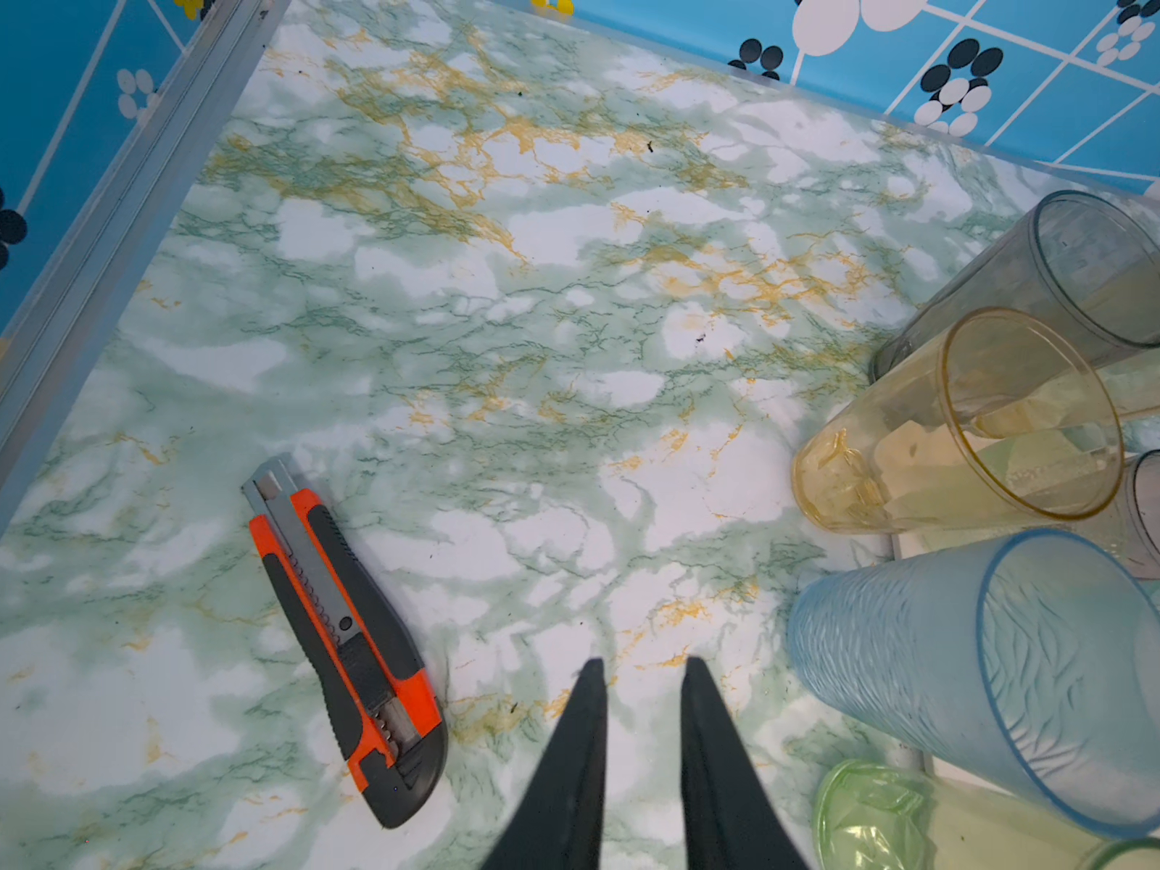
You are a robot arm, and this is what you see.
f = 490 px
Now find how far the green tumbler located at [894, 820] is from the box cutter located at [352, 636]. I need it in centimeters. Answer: 27.7 cm
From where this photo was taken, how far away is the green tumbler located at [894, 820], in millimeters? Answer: 246 mm
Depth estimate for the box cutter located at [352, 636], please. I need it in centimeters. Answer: 21.8 cm
